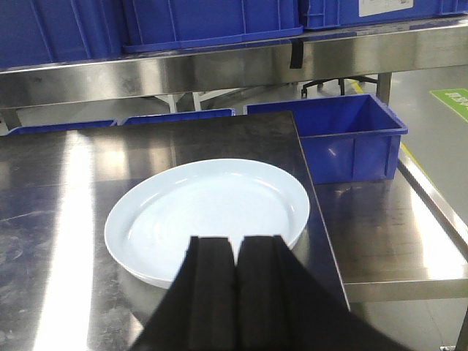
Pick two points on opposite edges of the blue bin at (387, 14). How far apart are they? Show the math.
Actual span ≈ 27.7 cm
Endpoints: (300, 14), (453, 14)
Span in pixels = 453 - 300 = 153 px
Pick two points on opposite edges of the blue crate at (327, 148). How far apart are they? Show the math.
Actual span ≈ 27.1 cm
Endpoints: (324, 98), (330, 182)
Span in pixels = √((330 - 324)² + (182 - 98)²) = 84 px
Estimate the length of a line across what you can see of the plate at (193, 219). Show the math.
Actual span ≈ 18.2 cm
Endpoints: (108, 248), (301, 184)
Span in pixels = √((301 - 108)² + (248 - 184)²) = 203 px
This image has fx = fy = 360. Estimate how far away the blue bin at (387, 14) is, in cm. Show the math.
Depth = focal length × actual span / span in pixels = 360 × 27.7 / 153 = 65.2 cm
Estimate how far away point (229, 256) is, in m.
0.101
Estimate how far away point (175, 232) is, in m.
0.333
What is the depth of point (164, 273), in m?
0.286
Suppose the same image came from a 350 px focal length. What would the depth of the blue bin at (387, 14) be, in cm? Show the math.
Depth = focal length × actual span / span in pixels = 350 × 27.7 / 153 = 63.4 cm
